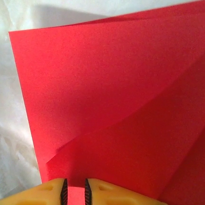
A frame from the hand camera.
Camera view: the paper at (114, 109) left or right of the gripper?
right
